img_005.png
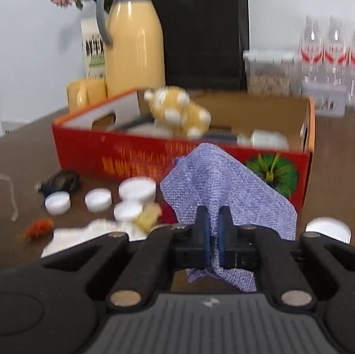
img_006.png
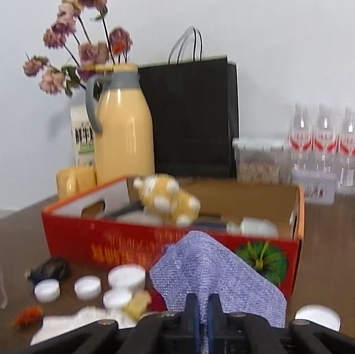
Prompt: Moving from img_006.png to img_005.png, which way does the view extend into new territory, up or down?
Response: down

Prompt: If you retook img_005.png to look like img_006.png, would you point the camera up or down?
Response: up

